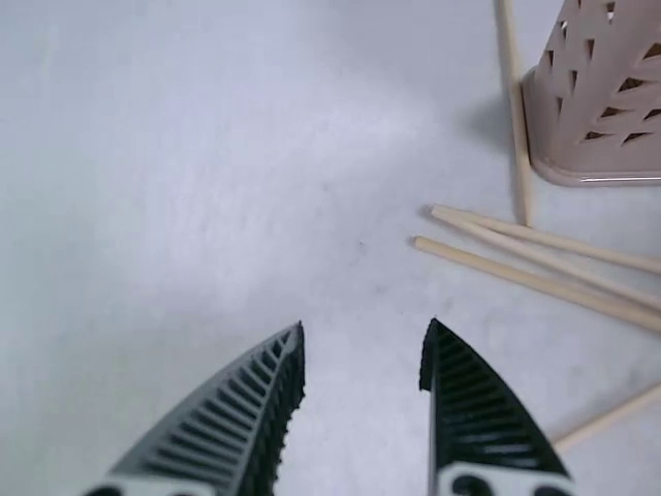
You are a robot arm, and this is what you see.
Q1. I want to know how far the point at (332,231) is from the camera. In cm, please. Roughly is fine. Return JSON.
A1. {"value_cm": 20}

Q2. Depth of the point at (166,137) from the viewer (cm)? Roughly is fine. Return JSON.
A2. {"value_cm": 21}

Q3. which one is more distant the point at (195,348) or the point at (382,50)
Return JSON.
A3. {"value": "point at (382,50)"}

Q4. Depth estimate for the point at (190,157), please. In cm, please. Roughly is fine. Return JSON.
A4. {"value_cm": 21}

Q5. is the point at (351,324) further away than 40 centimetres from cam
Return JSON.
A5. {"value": false}

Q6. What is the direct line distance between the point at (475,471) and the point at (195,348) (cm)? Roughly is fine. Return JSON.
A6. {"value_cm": 13}

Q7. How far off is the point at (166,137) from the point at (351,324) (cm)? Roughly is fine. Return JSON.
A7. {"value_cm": 12}

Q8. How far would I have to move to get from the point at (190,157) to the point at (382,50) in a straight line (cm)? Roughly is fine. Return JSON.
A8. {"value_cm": 10}

